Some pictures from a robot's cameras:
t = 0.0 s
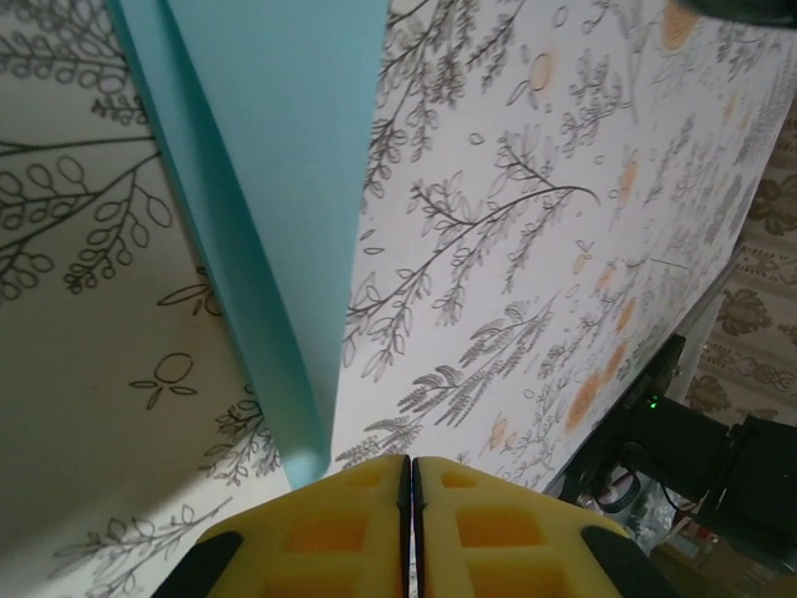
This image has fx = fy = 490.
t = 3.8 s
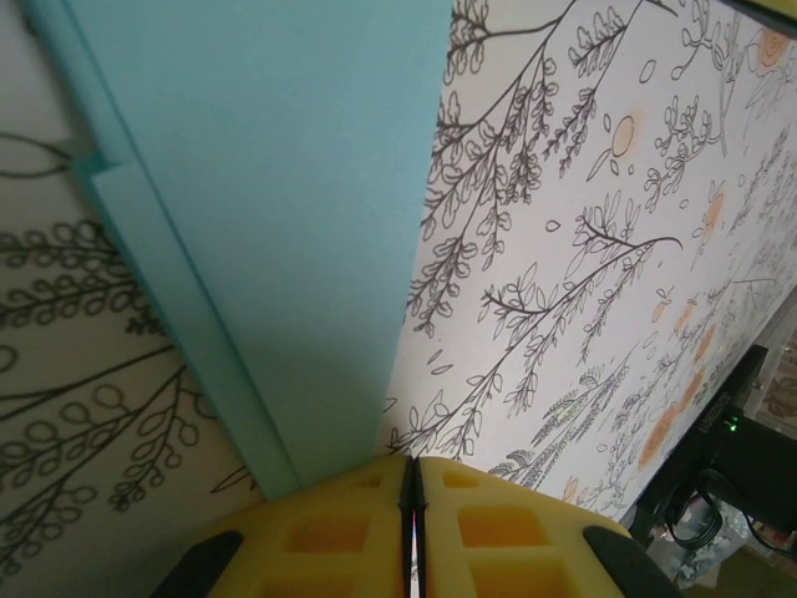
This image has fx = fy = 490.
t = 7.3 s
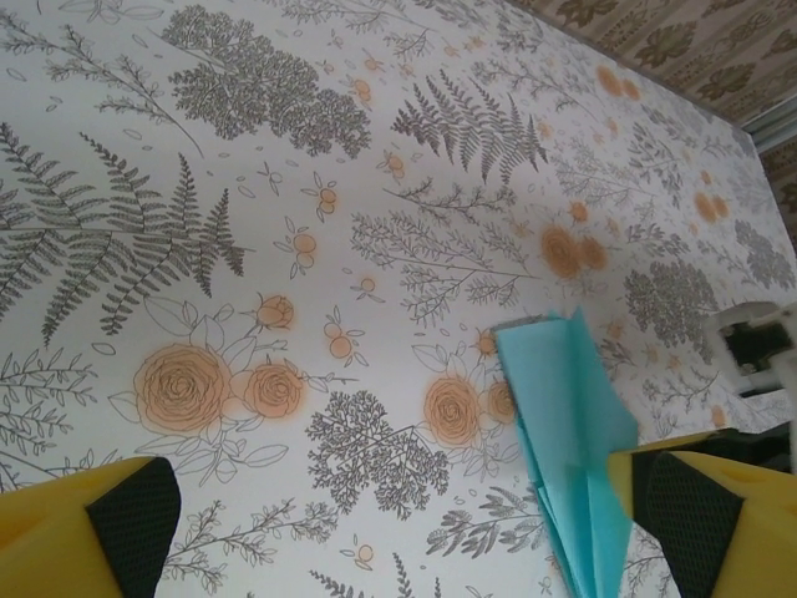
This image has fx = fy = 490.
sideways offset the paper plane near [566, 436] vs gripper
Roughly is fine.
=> Right by 4 inches
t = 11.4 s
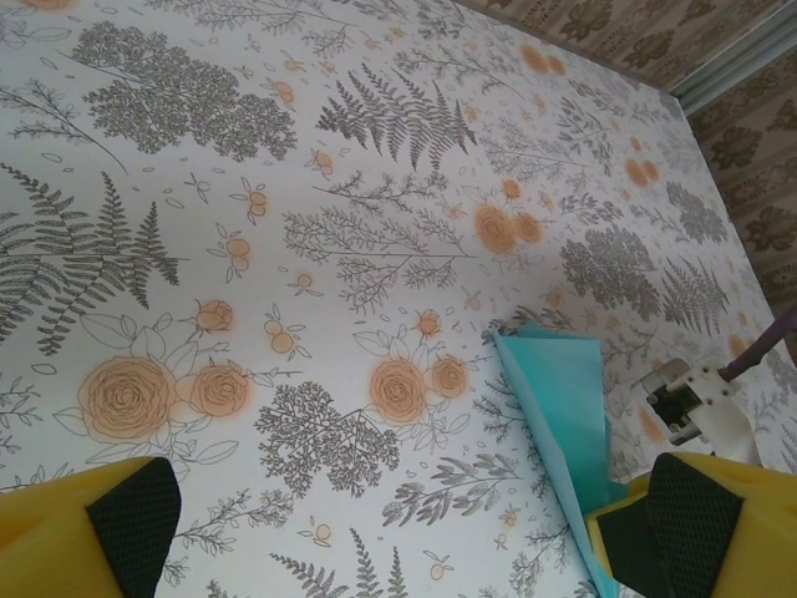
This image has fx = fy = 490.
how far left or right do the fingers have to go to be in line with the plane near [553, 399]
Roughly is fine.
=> Right by 4 inches
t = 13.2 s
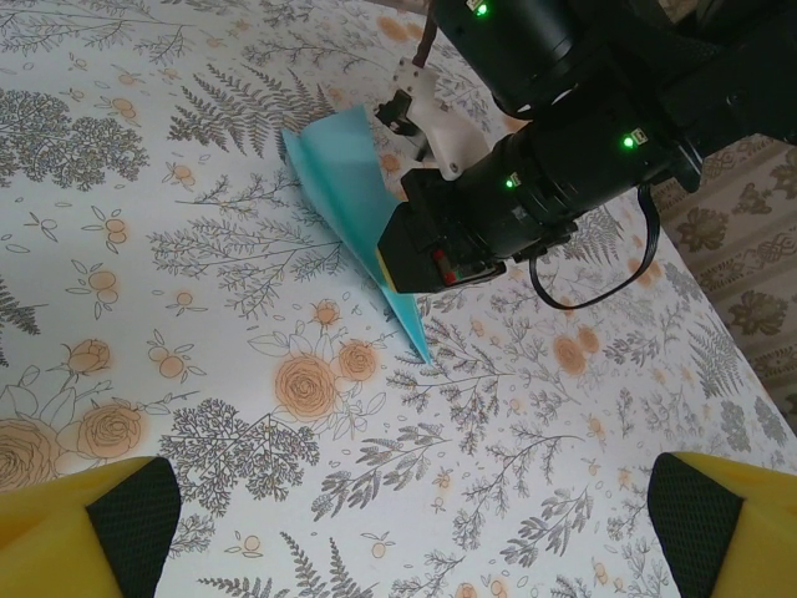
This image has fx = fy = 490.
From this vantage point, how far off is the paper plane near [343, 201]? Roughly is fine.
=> 14 inches
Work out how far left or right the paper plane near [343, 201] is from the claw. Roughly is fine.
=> Left by 2 inches
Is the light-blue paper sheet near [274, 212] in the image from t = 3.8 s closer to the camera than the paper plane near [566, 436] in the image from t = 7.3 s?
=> Yes
